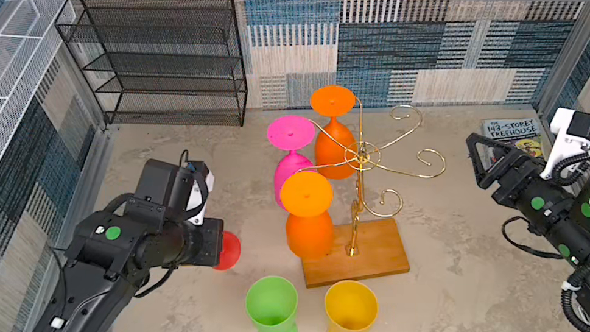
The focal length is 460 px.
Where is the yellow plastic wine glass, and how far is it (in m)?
(351, 306), 0.792 m
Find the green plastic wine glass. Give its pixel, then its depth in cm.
(272, 301), 79.3 cm
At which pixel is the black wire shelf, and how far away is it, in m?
(151, 56), 1.125 m
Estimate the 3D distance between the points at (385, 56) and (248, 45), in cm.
33.9
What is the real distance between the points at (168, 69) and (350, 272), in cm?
66.9
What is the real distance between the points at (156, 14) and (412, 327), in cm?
85.2
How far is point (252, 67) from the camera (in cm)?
116.5
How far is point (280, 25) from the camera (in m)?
1.077
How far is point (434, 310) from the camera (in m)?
0.893
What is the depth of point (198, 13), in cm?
103.9
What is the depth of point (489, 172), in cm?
58.4
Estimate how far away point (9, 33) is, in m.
0.860
